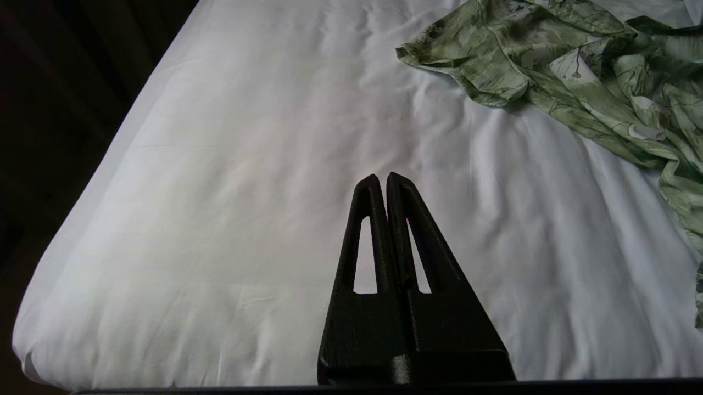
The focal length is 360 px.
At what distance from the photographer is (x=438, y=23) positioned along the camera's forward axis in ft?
1.726

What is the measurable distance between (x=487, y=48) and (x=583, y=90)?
137 millimetres

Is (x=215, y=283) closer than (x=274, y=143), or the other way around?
(x=215, y=283)

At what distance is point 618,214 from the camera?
1.128 feet

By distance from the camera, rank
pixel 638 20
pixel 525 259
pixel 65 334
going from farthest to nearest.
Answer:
pixel 638 20 > pixel 525 259 > pixel 65 334

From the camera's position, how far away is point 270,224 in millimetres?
321

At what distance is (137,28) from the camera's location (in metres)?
1.221

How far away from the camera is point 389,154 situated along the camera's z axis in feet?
1.288

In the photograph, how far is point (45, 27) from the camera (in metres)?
1.017

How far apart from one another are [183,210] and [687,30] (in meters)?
0.707

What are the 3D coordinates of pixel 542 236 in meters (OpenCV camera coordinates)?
(0.186, 0.032, 0.336)

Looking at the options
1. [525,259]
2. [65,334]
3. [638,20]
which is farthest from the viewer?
[638,20]

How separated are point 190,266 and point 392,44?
0.416 m

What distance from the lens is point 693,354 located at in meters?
0.282

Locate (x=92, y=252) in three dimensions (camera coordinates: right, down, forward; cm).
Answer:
(-21.5, 4.2, 29.8)

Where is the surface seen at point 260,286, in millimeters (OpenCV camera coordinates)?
(-71, 67, 287)

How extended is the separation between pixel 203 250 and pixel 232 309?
0.059 meters

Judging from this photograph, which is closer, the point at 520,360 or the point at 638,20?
the point at 520,360

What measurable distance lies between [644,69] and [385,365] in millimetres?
537

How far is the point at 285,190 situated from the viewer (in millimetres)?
344

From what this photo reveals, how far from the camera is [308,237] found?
12.51 inches

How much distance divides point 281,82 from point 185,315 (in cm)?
29.7

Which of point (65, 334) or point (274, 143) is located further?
point (274, 143)
